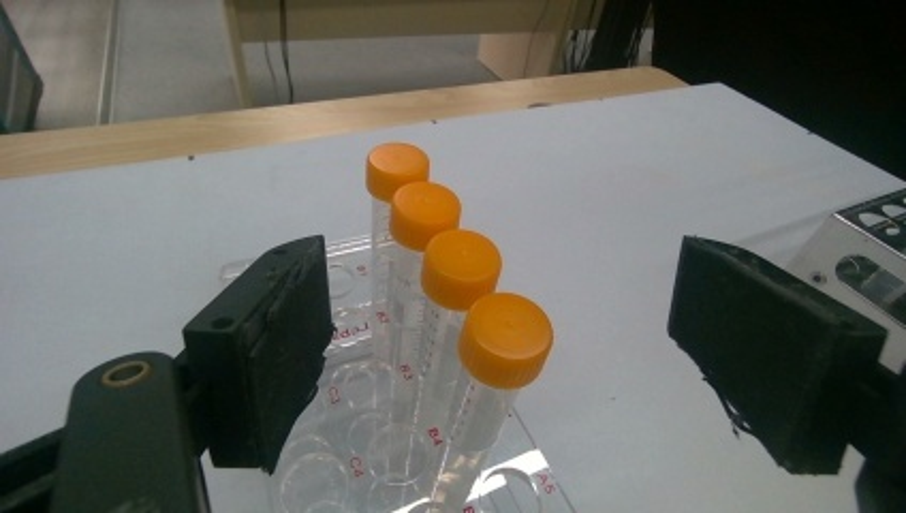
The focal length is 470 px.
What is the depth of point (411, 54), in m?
2.30
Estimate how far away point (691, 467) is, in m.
0.21
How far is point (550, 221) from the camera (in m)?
0.34
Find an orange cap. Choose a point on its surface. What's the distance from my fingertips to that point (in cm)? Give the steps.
Where the fingertips would meet: pixel (494, 265), depth ~ 11.2 cm
Orange cap: pixel (507, 330), depth ~ 10.6 cm
Ahead = object depth - fingertip depth = 10.6 - 11.2 = -0.6 cm
Right of the fingertips ~ 0.3 cm
Down from the fingertips ~ 1.5 cm
Straight-line distance = sqrt(ahead**2 + right**2 + down**2) = sqrt((-0.6)**2 + 0.3**2 + 1.5**2) = 1.6 cm
